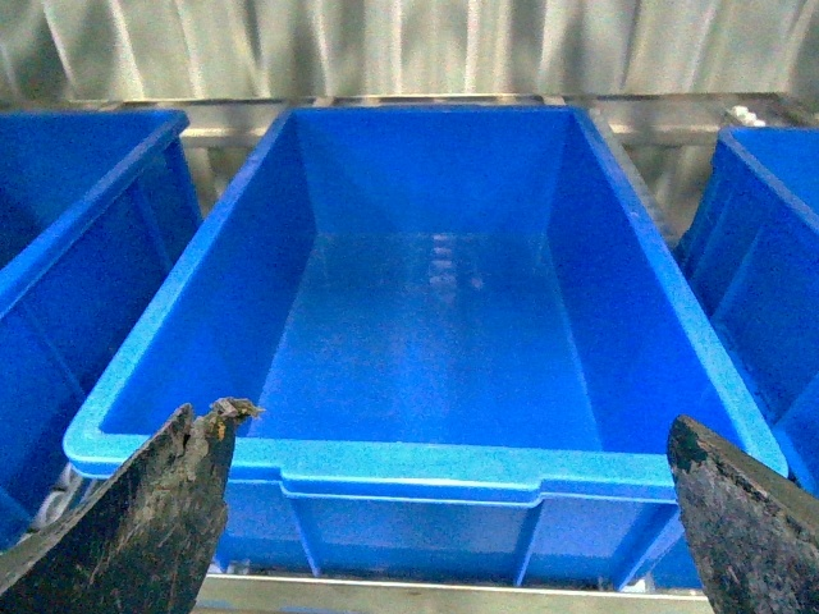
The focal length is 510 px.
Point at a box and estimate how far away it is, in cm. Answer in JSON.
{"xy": [422, 462], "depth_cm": 24.0}
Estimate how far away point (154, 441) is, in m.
0.080
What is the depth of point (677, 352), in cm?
31.2
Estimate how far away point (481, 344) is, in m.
0.550
